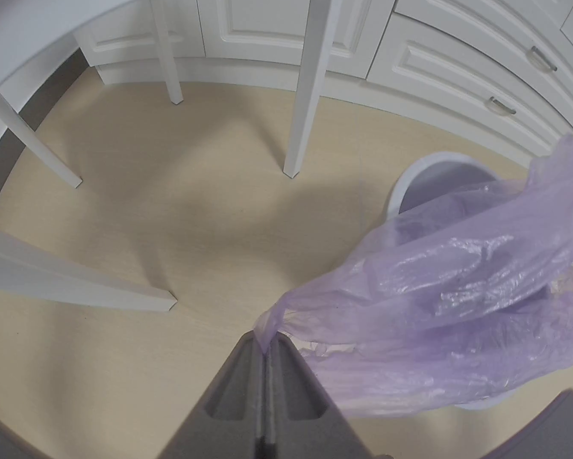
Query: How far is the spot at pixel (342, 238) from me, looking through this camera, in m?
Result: 0.404 metres
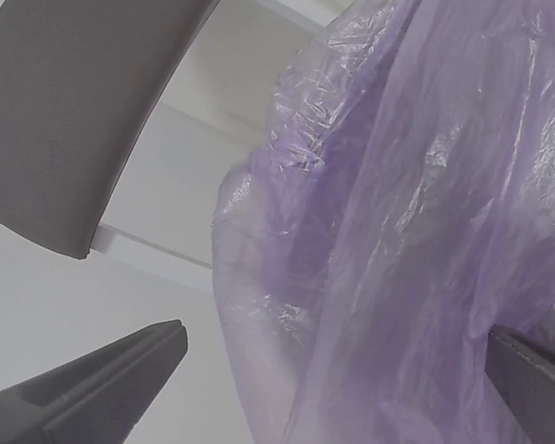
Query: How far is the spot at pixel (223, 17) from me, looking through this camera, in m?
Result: 0.422 metres
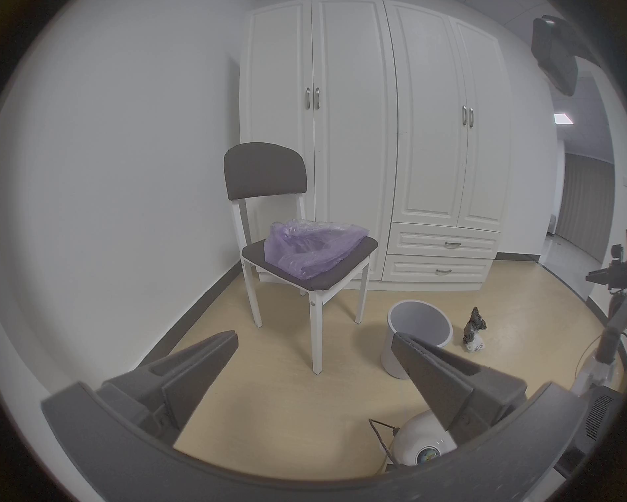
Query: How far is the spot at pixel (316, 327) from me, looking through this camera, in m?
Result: 0.451 metres
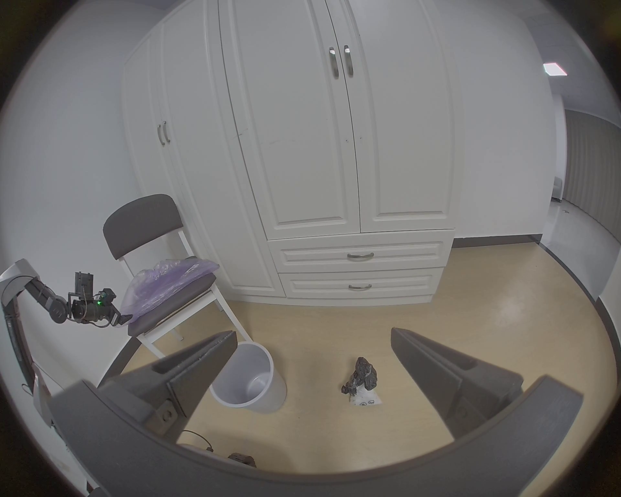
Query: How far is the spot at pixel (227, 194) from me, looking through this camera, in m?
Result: 0.644 metres
